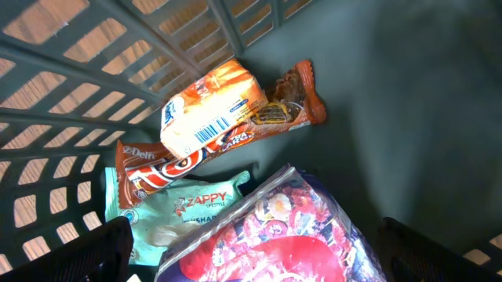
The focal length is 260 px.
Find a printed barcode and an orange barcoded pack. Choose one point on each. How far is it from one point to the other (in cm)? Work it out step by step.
Printed barcode: at (216, 126), depth ≈ 17.4 cm
Orange barcoded pack: at (223, 98), depth ≈ 17.0 cm
Offset in the image plane ≈ 1.9 cm
Depth offset = 17.4 - 17.0 = 0.4 cm
Total distance = sqrt(offset in the image plane^2 + depth offset^2) = sqrt(1.9^2 + 0.4^2) = 1.9 cm
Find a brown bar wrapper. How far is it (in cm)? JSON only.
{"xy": [149, 167], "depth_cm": 18.2}
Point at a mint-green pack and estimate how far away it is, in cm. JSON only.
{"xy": [185, 206], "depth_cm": 19.9}
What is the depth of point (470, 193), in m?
0.209
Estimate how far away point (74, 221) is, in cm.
19.6
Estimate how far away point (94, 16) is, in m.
0.095
